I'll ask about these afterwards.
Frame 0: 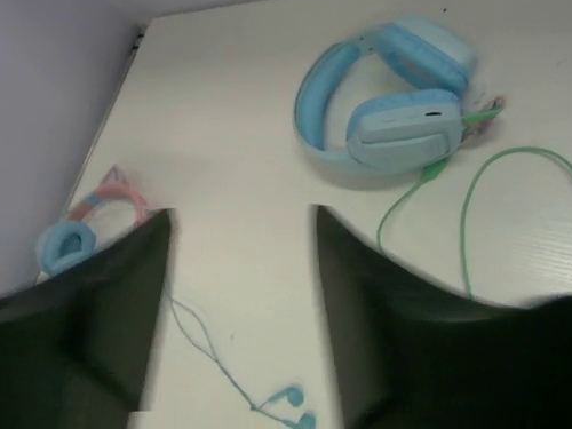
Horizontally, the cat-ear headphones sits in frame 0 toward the right.
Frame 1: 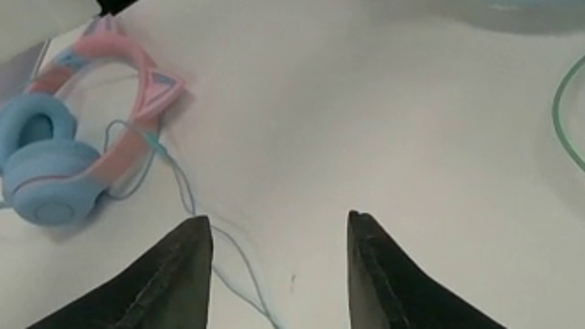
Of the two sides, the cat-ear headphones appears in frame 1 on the left.
